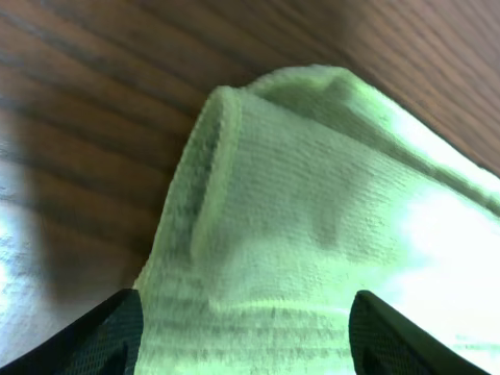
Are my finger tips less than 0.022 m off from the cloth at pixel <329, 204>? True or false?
false
